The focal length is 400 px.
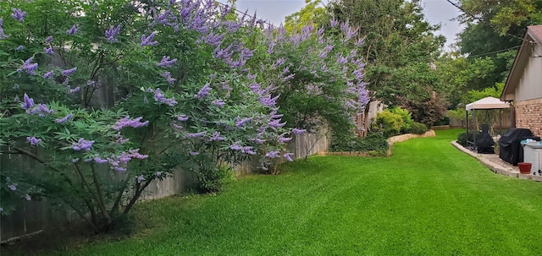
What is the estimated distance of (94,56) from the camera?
3982 mm

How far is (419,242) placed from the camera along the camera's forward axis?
4.30 metres

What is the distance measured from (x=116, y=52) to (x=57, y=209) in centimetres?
166

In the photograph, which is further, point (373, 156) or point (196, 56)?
point (373, 156)

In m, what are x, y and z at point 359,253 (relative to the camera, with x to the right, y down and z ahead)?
(0.88, 1.26, 3.96)

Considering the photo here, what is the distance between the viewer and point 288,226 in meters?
5.02

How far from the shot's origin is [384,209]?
5.90 metres

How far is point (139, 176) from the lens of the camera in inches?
163

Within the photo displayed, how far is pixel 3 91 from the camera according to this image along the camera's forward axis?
10.5ft

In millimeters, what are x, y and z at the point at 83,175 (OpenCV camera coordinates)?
(-1923, 486, 4070)

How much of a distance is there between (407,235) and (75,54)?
13.7 ft

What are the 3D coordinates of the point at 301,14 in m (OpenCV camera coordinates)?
(1.99, -7.51, 26.27)

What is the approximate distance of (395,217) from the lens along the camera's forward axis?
539 cm

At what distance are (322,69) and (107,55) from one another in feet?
18.1

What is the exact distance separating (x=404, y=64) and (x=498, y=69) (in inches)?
494

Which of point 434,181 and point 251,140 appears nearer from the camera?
point 251,140

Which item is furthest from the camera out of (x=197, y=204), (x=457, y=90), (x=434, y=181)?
(x=457, y=90)

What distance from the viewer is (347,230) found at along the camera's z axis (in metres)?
4.77

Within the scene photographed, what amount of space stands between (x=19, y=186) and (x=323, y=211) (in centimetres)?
385

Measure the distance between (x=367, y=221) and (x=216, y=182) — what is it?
3.08 metres

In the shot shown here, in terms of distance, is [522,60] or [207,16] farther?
[522,60]

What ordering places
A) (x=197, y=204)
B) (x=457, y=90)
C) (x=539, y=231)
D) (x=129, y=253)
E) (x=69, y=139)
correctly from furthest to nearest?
(x=457, y=90), (x=197, y=204), (x=539, y=231), (x=129, y=253), (x=69, y=139)

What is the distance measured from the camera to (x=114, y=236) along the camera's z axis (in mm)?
4535
